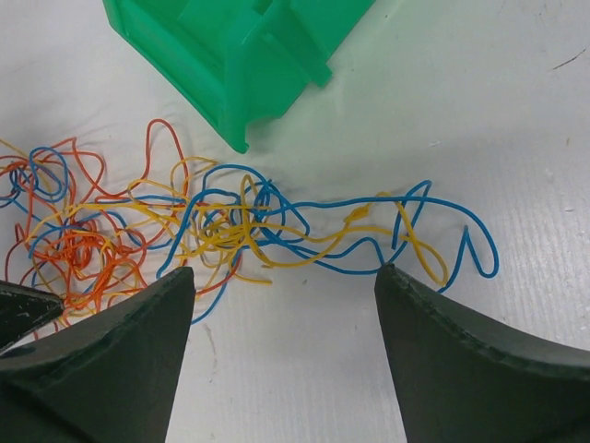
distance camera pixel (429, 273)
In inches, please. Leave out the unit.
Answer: 8
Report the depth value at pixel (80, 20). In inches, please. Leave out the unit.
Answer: 11
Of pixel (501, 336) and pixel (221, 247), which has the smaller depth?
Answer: pixel (501, 336)
